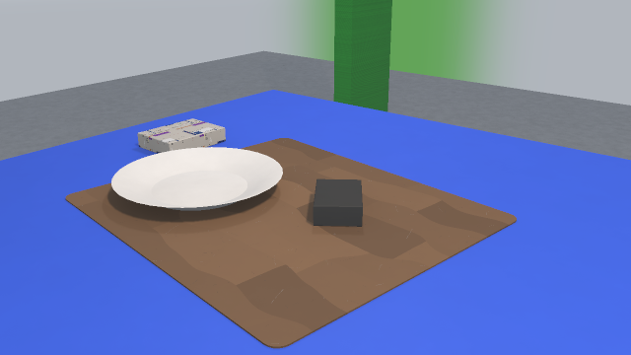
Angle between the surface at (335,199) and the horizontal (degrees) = 0°
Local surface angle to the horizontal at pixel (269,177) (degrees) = 25°
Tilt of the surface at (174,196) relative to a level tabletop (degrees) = 0°
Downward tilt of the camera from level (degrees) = 21°
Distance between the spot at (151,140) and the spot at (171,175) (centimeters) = 12.4cm
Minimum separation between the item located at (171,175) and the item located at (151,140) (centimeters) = 3.7cm
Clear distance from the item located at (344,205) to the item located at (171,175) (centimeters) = 4.4cm
